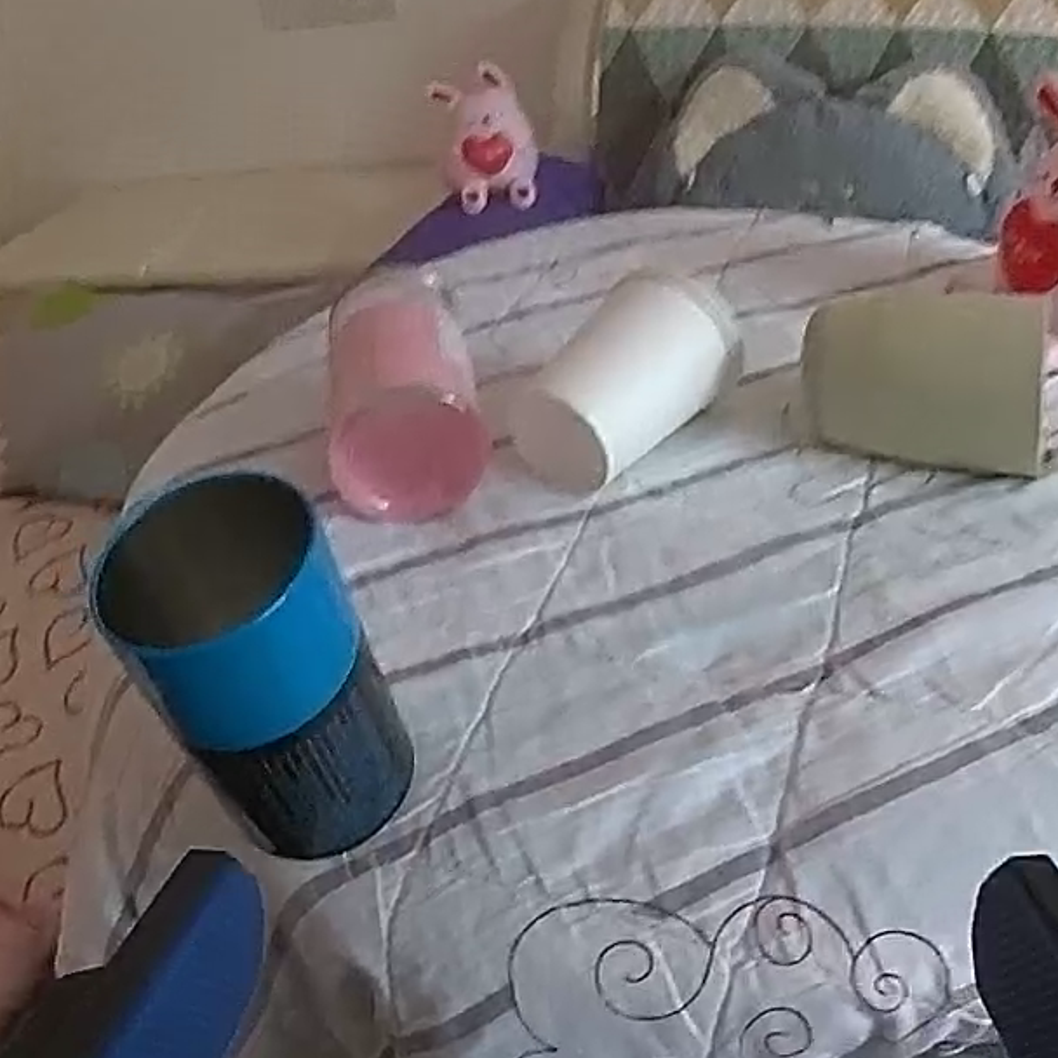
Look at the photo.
Q: Does the white paper cup measure under 100mm across?
A: yes
Q: Measured against the black-and-blue CoolTowel canister, does the white paper cup sit left or right in the frame?
A: right
Q: Picture-wise, does getting the white paper cup to the striped cloth seen at <735, 712> require moving it down or up?
A: down
Q: Which way sideways should the striped cloth seen at <735, 712> move so that it sits halfway across the photo horizontally?
A: left
